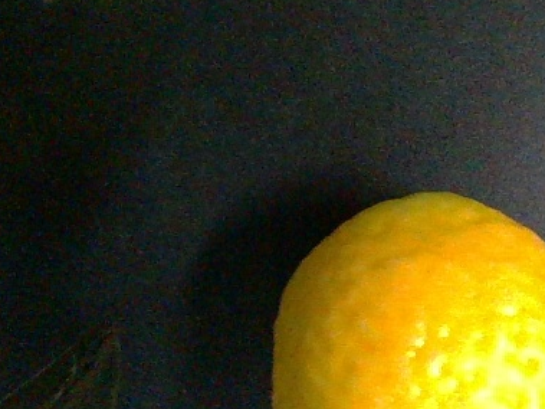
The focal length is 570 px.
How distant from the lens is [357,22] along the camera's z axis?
132mm

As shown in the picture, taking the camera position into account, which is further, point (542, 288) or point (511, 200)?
point (511, 200)

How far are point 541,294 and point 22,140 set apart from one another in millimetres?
128

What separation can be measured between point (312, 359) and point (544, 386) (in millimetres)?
31

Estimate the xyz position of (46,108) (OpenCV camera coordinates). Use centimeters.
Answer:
(-5.7, -2.4, 14.9)

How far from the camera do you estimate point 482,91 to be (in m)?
0.126

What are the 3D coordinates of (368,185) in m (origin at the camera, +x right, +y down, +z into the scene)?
(0.022, -0.004, 0.131)

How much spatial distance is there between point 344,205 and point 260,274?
0.026 meters

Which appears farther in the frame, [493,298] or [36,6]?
[36,6]

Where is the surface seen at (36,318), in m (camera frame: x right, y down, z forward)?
(-0.060, 0.029, 0.149)

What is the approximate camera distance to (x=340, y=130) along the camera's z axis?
133 mm

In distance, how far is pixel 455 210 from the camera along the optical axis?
87mm

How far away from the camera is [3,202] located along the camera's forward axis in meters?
0.151

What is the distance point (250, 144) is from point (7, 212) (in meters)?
0.067

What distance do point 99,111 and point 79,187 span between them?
0.78 inches

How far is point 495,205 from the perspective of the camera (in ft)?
0.410

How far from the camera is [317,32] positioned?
13.4 centimetres

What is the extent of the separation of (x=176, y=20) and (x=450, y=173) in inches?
2.96

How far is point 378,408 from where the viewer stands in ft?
0.236

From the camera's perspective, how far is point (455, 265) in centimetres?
7.7
